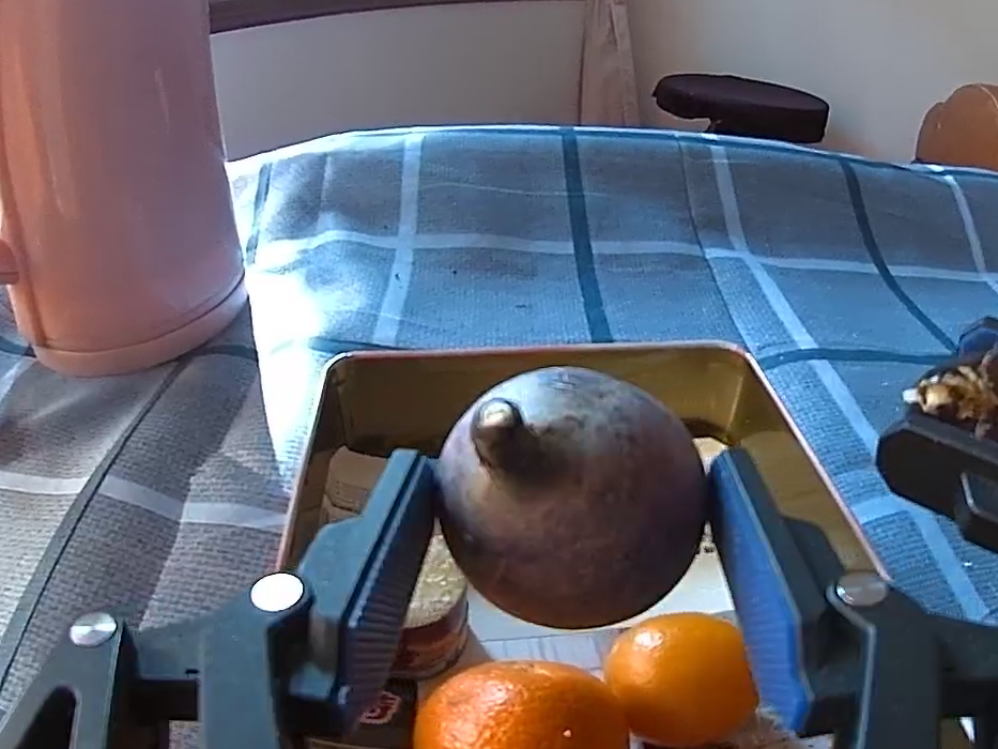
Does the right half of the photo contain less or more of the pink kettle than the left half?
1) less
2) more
1) less
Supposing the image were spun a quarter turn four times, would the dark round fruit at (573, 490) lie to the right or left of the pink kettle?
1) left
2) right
2) right
